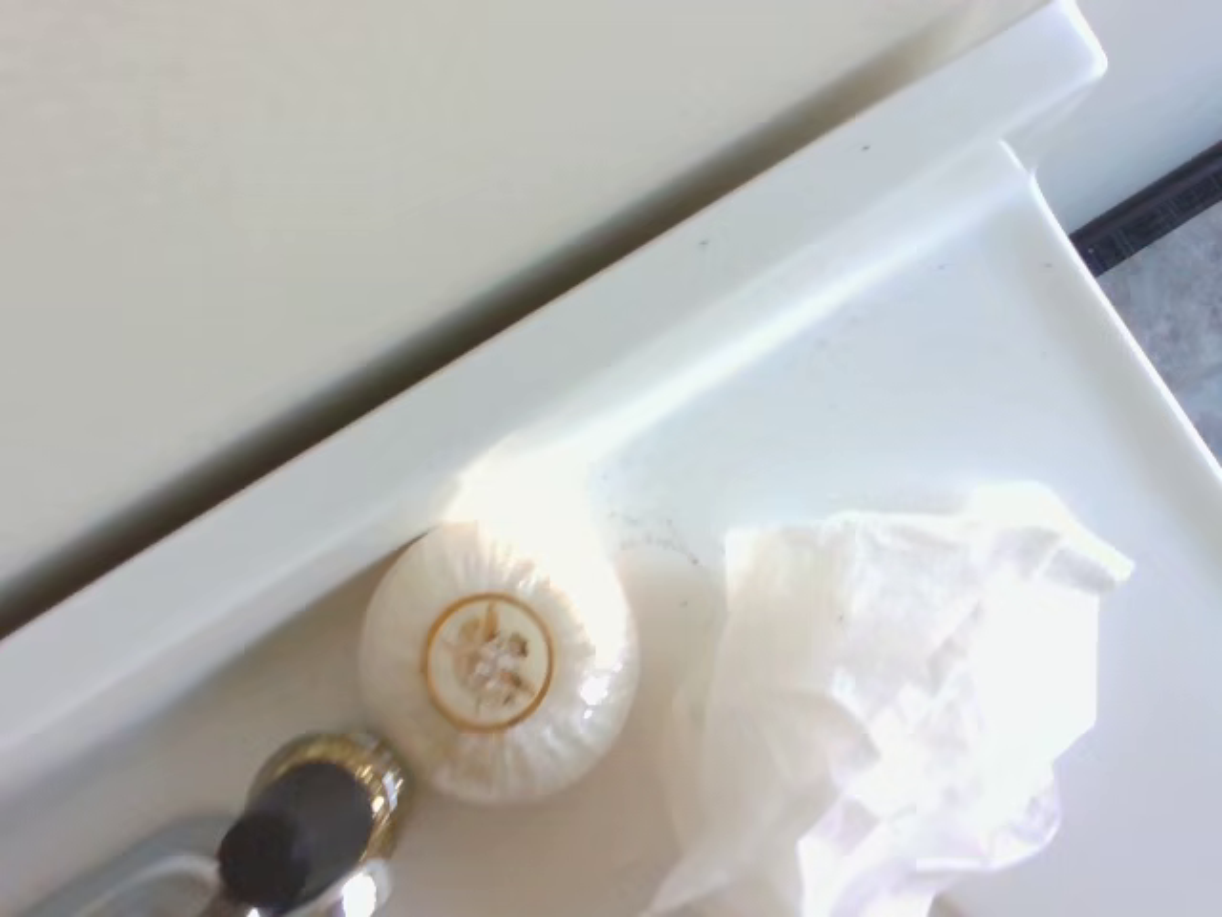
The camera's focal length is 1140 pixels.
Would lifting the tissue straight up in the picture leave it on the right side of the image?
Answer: yes
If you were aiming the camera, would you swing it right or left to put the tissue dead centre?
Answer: right
